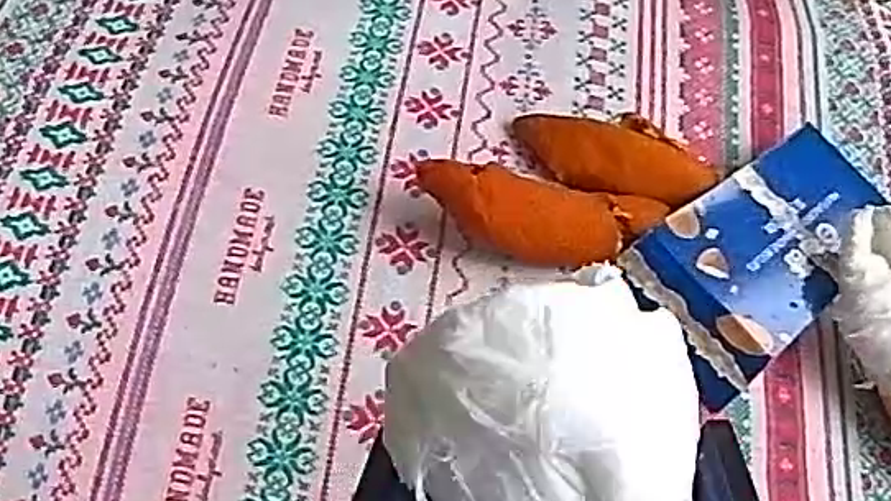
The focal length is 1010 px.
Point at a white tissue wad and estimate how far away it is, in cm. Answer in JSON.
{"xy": [543, 416], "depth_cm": 9.7}
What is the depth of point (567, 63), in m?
0.367
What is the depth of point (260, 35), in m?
0.343
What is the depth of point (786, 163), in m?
0.348
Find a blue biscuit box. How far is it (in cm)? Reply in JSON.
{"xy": [725, 260], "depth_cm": 31.5}
